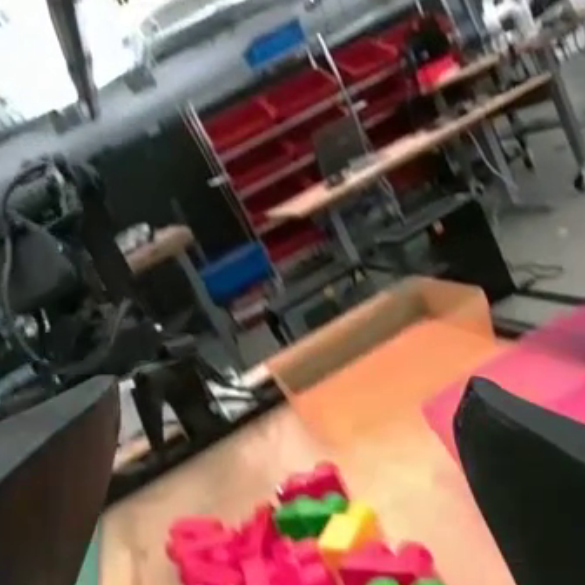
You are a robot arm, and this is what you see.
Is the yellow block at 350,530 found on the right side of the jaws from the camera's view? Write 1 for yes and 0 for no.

1

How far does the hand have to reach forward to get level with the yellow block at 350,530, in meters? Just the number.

0.265

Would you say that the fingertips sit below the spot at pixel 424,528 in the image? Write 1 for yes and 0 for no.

0

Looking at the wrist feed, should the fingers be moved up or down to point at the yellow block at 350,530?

down

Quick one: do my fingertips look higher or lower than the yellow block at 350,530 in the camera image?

higher

